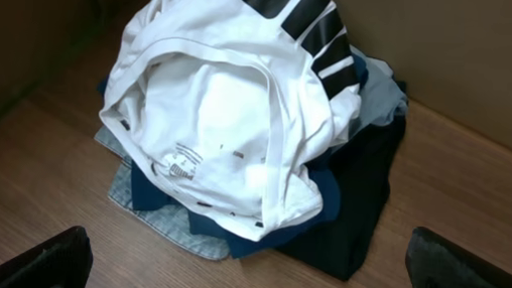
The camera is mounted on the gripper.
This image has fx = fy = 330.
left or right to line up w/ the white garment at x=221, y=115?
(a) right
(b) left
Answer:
b
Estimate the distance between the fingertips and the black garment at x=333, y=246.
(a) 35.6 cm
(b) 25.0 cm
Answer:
b
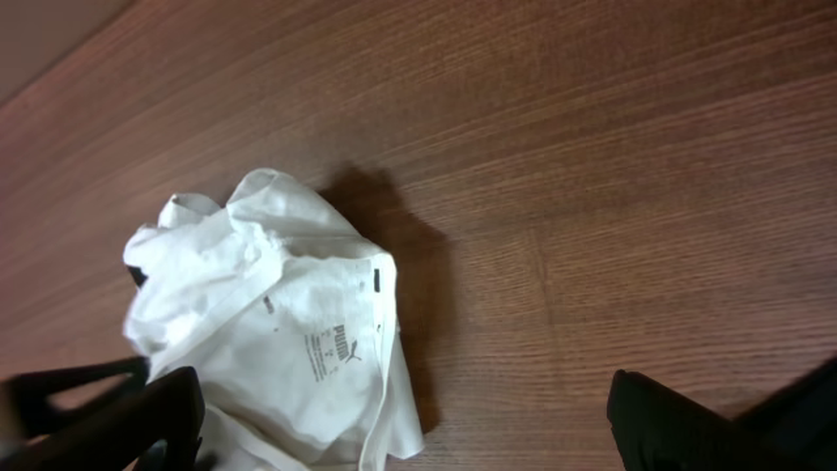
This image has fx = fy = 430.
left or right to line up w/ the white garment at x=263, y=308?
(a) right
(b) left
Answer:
b
